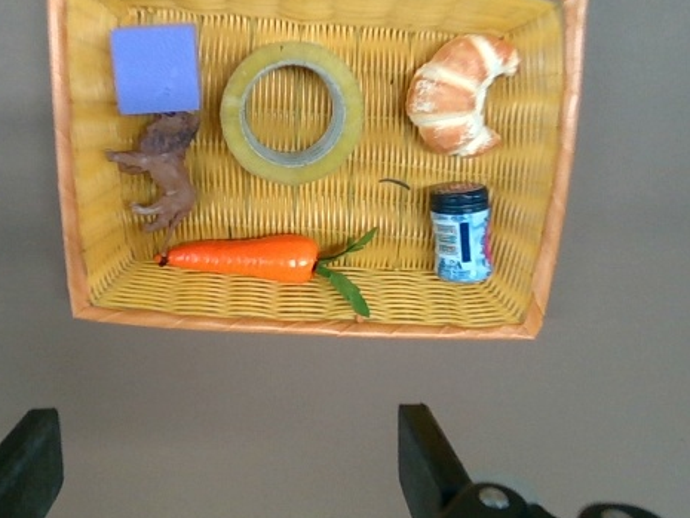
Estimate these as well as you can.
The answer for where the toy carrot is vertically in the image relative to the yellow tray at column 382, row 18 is down.
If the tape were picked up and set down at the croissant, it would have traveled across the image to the right.
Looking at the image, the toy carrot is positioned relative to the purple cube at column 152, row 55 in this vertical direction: down.
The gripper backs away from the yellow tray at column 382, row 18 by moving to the left.
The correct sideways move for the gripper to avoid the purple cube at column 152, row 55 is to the right.
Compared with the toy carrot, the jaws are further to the left in the image.
